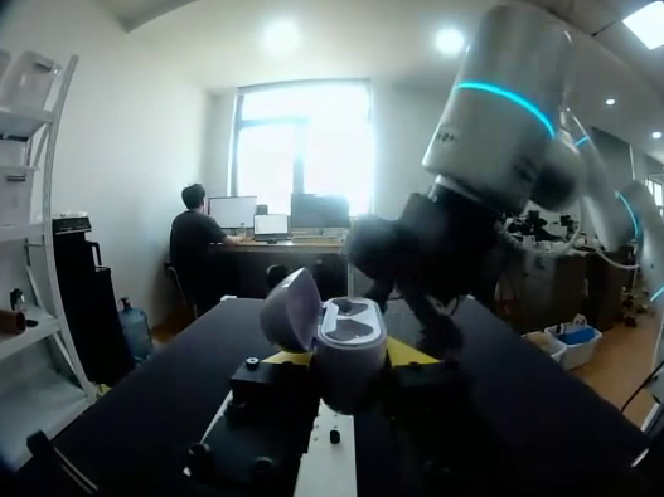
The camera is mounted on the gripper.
- camera-to-point at [333, 415] distance (meters): 0.26
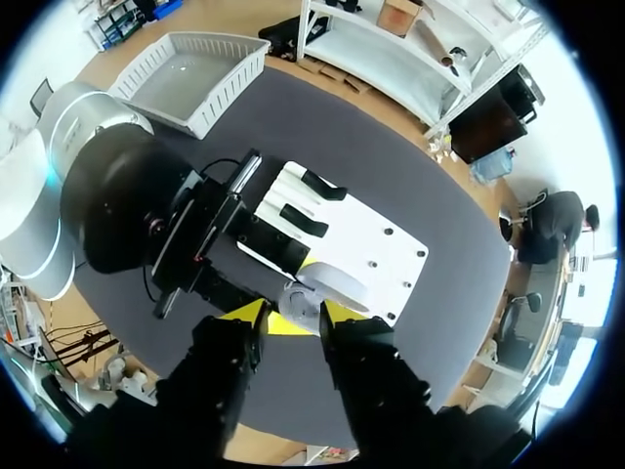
- camera-to-point at [378, 268] distance (meters): 0.31
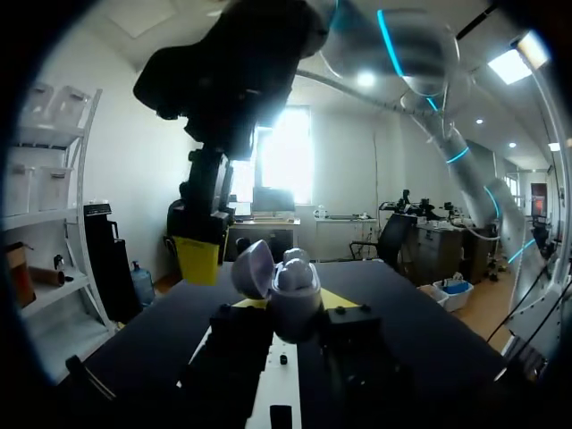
- camera-to-point at [324, 248] distance (meters): 2.42
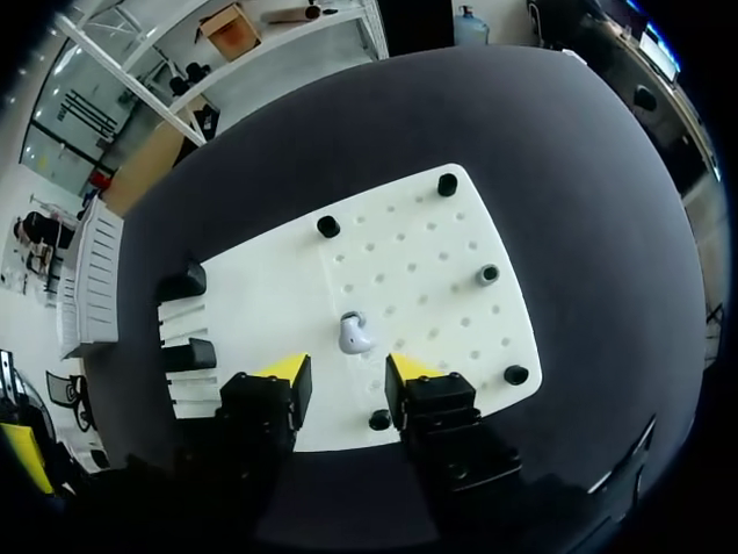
- camera-to-board at pixel [440, 289] distance (meters): 0.14
